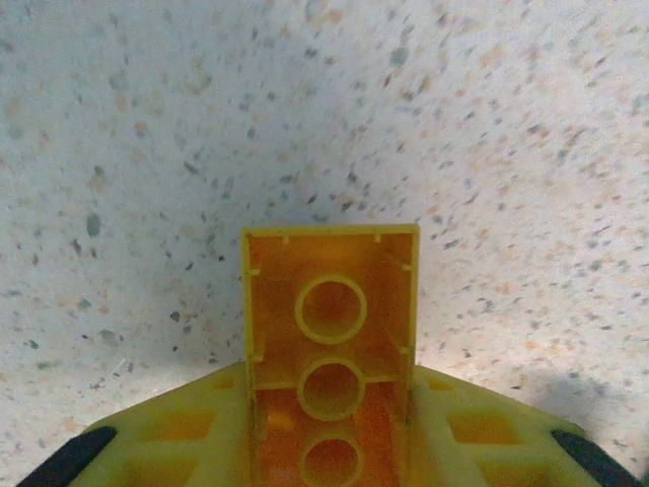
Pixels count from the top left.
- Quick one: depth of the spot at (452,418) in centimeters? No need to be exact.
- 7 cm
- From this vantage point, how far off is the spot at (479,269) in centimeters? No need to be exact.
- 11 cm
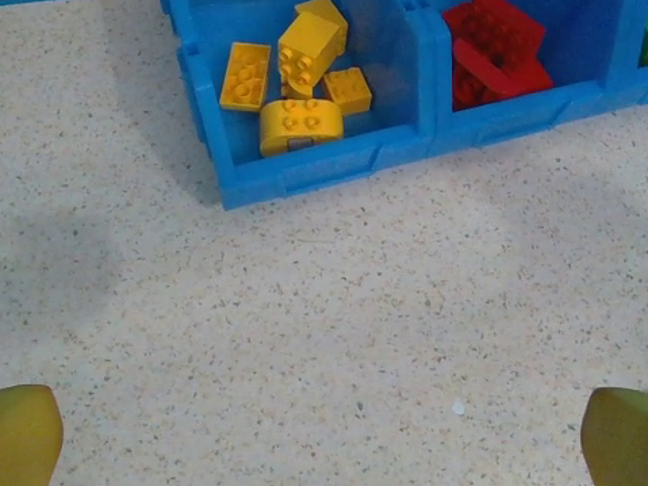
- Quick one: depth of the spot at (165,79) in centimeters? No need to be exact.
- 44 cm
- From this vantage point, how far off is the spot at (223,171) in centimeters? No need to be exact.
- 33 cm
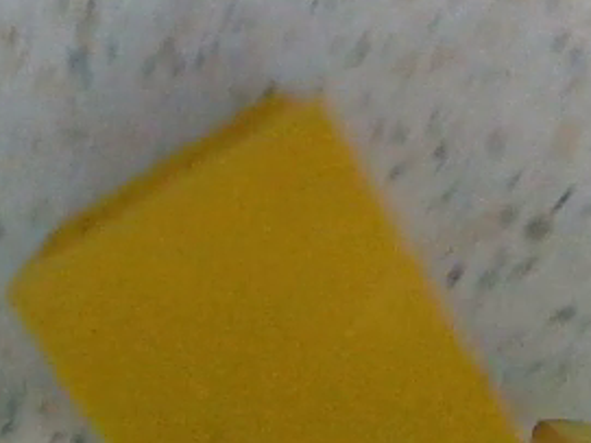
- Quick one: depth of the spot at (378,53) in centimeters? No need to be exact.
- 10 cm
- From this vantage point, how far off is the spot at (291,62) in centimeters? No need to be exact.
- 10 cm
